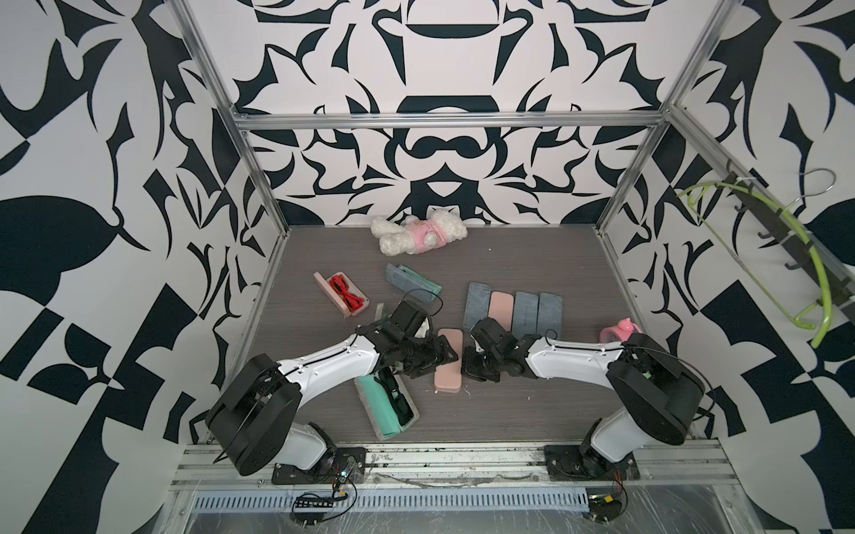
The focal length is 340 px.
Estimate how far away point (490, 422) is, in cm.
81.1
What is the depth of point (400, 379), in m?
0.826
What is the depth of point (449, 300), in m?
1.021
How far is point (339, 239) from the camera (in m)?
1.244
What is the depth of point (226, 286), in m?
0.944
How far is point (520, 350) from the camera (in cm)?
67.1
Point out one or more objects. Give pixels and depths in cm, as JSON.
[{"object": "pink case red glasses", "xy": [351, 301], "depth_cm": 101.7}, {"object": "empty grey teal case", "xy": [416, 284], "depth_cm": 97.4}, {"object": "white pink plush toy", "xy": [413, 235], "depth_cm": 107.8}]
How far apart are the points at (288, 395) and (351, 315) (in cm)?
54.1
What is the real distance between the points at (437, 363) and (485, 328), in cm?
13.1
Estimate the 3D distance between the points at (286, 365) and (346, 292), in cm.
55.6
